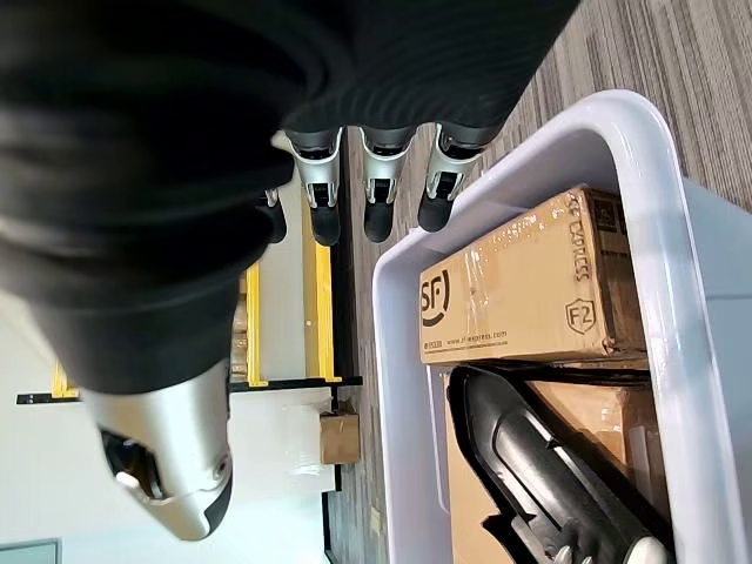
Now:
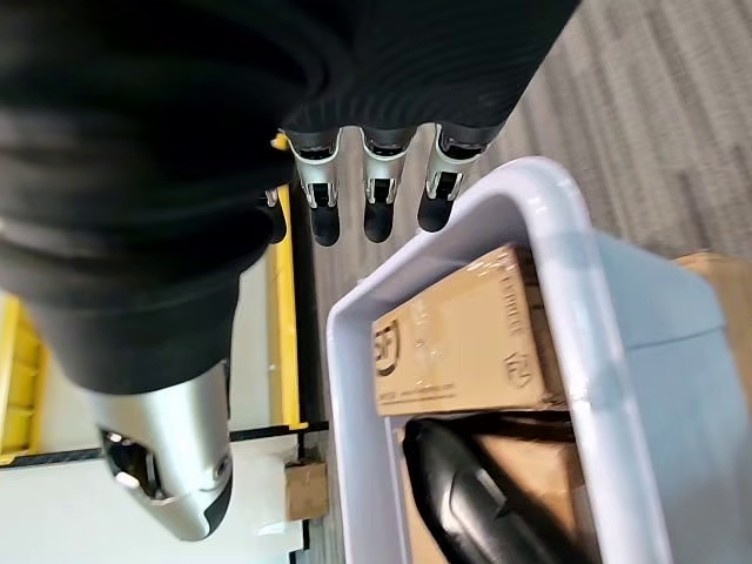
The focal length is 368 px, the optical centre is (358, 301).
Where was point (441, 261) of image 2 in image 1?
[501, 206]
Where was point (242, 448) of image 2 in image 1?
[280, 396]
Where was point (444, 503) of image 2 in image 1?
[488, 442]
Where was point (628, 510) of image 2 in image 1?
[695, 440]
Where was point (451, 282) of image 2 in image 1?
[511, 229]
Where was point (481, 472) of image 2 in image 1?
[529, 413]
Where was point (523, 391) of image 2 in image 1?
[585, 337]
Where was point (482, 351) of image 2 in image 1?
[541, 298]
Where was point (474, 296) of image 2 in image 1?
[535, 243]
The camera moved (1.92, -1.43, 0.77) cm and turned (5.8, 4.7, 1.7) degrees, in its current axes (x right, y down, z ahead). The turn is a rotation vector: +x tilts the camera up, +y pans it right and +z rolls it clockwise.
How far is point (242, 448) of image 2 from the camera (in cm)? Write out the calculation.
In image 1: (280, 396)
Lens distortion: small
Without the rotation = (280, 396) rotated by (-5.8, -4.7, -1.7) degrees = (248, 442)
Disparity in x = 248 - 242 = 6 px, too small to triangulate
Depth ≈ 147.7 cm
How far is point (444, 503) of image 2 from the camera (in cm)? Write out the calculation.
In image 1: (488, 442)
Lens distortion: small
Without the rotation = (488, 442) rotated by (-5.8, -4.7, -1.7) degrees = (465, 479)
Disparity in y = 479 - 503 = -24 px
Pixels from centre = 479 - 301 = 178 px
Depth = (focal length * move down - pixels from centre * move ahead) / disparity = (368 * (-1.43) - 178 * 0.77) / (-24) = (-526.24 - 137.06) / (-24) = -663.3 / (-24) = 27.6 cm
